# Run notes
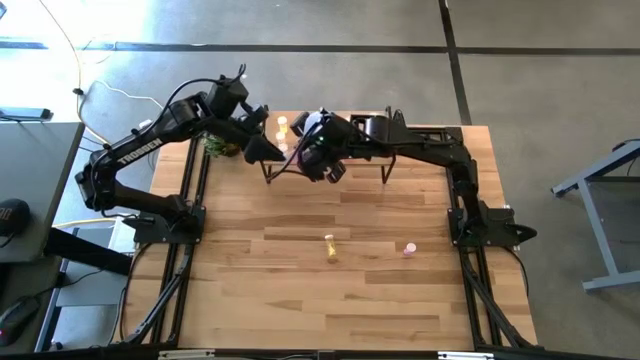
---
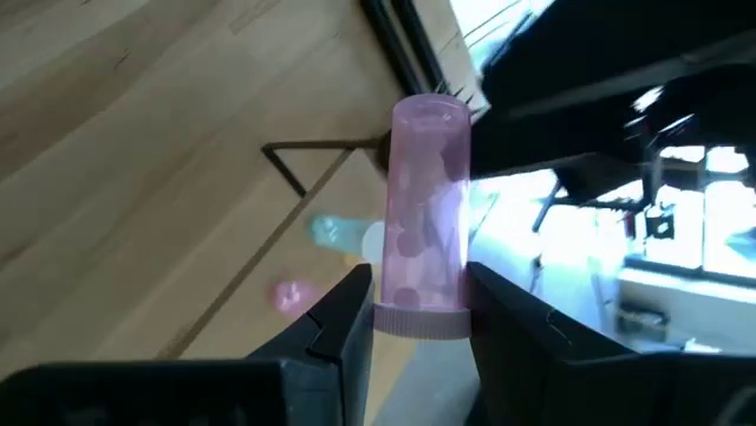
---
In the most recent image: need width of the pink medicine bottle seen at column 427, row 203 About 2.5 cm
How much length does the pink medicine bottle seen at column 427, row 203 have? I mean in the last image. About 7.6 cm
